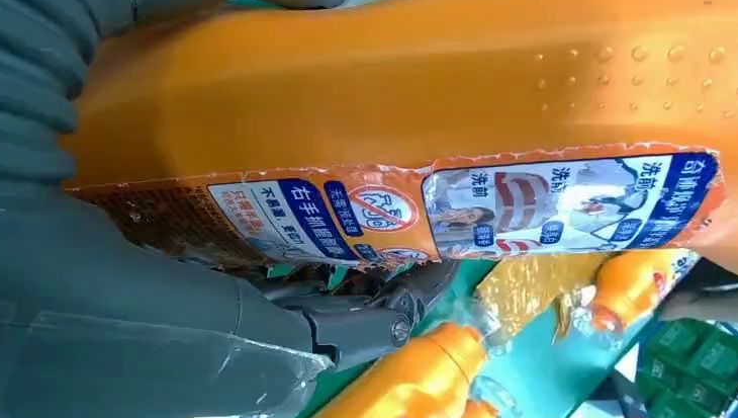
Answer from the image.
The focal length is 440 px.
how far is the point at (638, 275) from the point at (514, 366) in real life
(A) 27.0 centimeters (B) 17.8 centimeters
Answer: B
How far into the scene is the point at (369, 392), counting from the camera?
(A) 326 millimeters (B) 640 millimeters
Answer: A
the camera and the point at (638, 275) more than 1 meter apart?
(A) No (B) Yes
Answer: A
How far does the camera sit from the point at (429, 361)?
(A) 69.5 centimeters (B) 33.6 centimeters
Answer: B
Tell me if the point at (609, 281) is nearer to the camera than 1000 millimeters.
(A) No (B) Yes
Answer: B
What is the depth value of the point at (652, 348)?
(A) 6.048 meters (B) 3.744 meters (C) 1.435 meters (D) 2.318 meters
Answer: D
